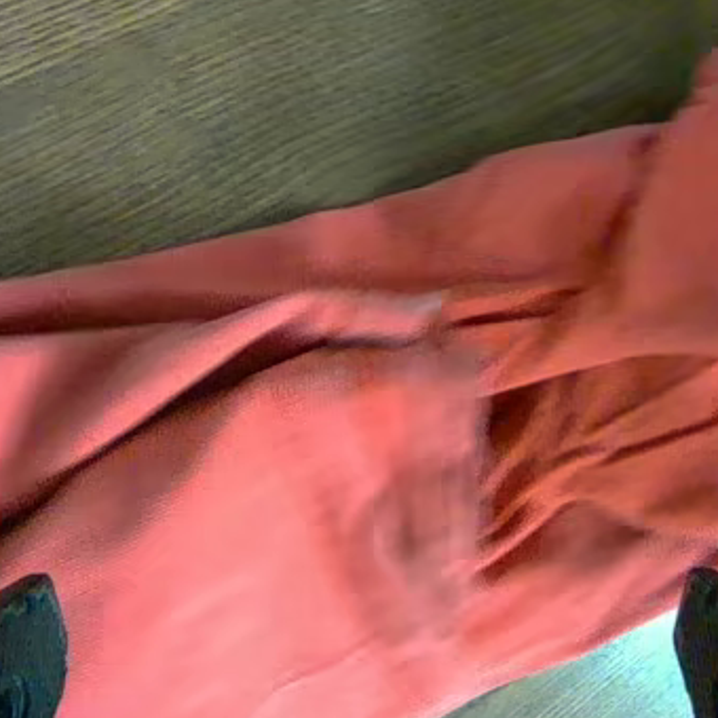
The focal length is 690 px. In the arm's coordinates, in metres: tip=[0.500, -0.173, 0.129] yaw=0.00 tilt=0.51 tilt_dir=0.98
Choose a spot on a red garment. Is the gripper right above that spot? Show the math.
Red garment: pixel (446, 431)
Where the gripper would land: (246, 452)
Gap right in the picture: about 0.062 m
Gap up in the picture: about 0.008 m
Picture right, in the arm's axes = (cos(yaw), sin(yaw)) = (cos(0.00), sin(0.00)) = (1.000, 0.000)
Picture up, in the arm's axes = (-sin(yaw), cos(yaw)) = (0.000, 1.000)
Move = gap right * picture right + gap up * picture up = 0.062 * (1.000, 0.000) + 0.008 * (0.000, 1.000) = (0.062, 0.008) m
Target = tip + move = (0.500, -0.173) + (0.062, 0.008) = (0.562, -0.165) m
Distance to move = sqrt(0.062^2 + 0.008^2) = 0.063 m
Lined up (within 0.02 m)? 0.063 >= 0.02, so no
